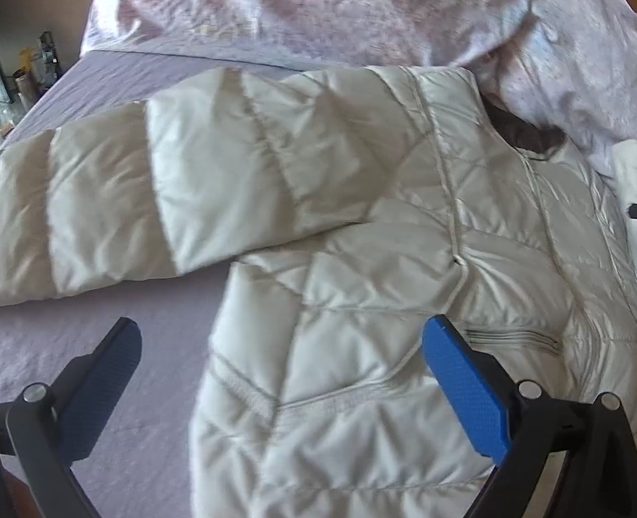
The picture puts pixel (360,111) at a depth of 301mm.
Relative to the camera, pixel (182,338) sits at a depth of 205mm.
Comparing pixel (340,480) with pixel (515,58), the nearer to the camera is pixel (340,480).
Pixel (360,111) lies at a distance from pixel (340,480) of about 299mm.
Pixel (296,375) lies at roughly 175mm from the camera.
